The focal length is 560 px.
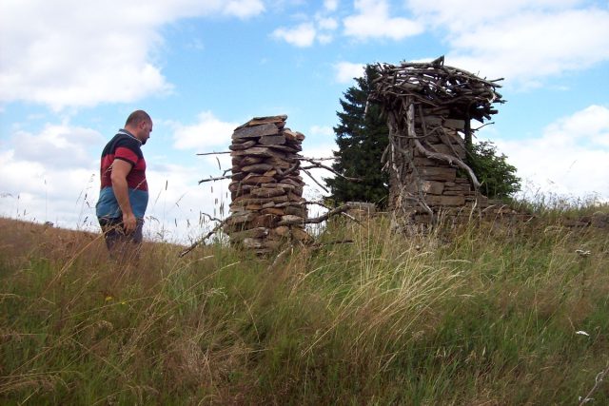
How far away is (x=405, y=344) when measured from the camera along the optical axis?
4.18 meters

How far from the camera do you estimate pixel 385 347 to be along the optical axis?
407 cm

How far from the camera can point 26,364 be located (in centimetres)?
318

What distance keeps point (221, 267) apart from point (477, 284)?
101 inches

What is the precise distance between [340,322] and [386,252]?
1976 millimetres

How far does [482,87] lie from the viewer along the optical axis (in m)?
10.1

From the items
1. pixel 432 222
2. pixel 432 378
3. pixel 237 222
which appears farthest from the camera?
pixel 432 222

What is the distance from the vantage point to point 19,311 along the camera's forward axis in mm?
3711

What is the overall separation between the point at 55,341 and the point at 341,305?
204 centimetres

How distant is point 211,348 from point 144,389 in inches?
27.0

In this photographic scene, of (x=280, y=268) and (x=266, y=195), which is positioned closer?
(x=280, y=268)

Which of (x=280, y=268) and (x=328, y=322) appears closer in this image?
(x=328, y=322)

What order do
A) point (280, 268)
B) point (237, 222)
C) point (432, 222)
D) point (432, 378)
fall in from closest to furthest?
point (432, 378) < point (280, 268) < point (237, 222) < point (432, 222)

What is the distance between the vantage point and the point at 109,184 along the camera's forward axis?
18.2ft

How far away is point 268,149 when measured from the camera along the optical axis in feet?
23.9

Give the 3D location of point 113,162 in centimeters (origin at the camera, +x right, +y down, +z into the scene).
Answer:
(-182, -39, 535)

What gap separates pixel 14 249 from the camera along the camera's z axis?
4.60 m

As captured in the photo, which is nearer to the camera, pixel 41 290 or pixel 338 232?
pixel 41 290

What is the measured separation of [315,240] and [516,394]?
3083 mm

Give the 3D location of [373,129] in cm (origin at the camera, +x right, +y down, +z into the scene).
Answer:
(291, -309, 2364)

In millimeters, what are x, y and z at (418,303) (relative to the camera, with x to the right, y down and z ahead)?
(943, 836, 4645)

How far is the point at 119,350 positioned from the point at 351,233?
12.7 feet

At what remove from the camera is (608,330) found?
17.9 feet
